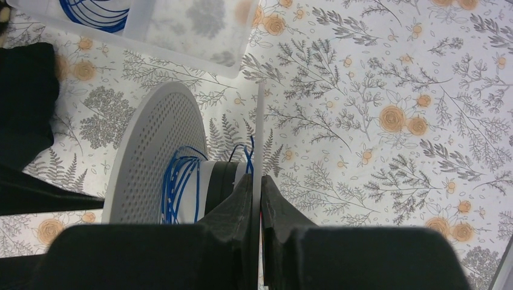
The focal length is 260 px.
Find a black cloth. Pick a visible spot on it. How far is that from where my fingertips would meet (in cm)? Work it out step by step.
Where the fingertips would meet: pixel (257, 180), depth ≈ 14.9 cm
Black cloth: pixel (29, 81), depth ≈ 34.8 cm
Ahead = object depth − fingertip depth = 34.8 − 14.9 = 19.9 cm
Right of the fingertips ≈ -30.8 cm
Down from the fingertips ≈ -10.7 cm
Total distance = √(ahead² + right² + down²) = √(19.9² + (-30.8)² + (-10.7)²) = 38.2 cm
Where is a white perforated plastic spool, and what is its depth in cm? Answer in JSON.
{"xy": [164, 128], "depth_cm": 16.6}
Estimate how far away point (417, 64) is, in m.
0.39
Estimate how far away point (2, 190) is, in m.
0.13
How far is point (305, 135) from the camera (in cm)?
38.5
